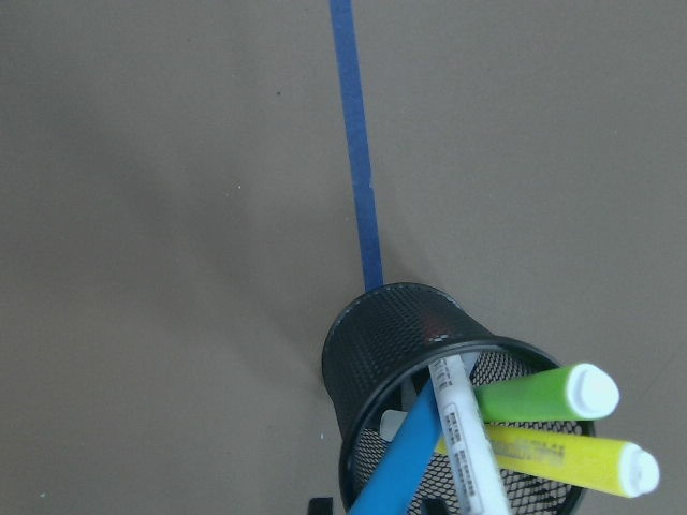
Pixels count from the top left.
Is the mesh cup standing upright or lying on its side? It looks upright
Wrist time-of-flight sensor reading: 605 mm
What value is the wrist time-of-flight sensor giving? The wrist time-of-flight sensor reads 605 mm.
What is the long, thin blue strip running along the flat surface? It looks like a strip of blue tape.
Camera-to-white pen at pixel (x=464, y=428) range? about 165 millimeters
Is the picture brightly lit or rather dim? The picture is rather dim, with a dull grey cast over the surface.
